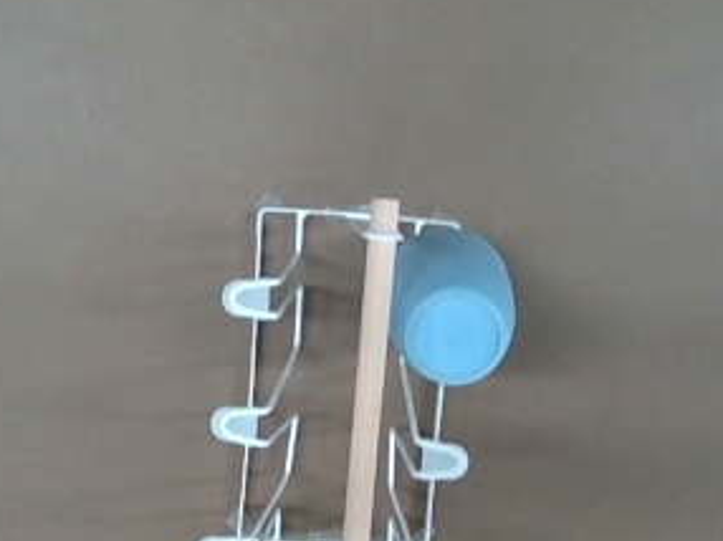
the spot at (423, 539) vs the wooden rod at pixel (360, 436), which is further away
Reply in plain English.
That's the spot at (423, 539).
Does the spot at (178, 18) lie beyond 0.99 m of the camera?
No.
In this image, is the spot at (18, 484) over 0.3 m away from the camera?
Yes.
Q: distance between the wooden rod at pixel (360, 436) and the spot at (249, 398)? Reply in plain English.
The distance is about 0.185 m.
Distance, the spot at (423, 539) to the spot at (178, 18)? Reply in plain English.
0.386 m
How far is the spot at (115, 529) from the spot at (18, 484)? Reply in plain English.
Close to 0.074 m.
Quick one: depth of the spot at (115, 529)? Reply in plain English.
About 0.664 m from the camera.
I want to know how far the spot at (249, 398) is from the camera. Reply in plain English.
Estimated at 0.660 m.
